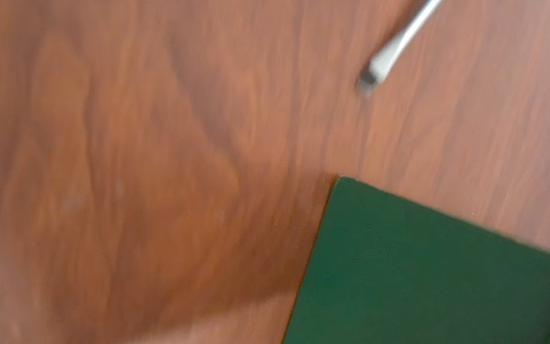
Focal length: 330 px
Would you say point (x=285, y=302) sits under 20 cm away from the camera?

yes

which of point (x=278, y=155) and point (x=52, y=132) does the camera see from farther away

point (x=278, y=155)

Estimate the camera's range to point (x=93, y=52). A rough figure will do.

8 cm

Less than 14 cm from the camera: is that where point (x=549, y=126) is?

no

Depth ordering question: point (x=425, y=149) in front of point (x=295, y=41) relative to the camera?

no

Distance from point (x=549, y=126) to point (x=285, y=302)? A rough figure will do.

18 cm

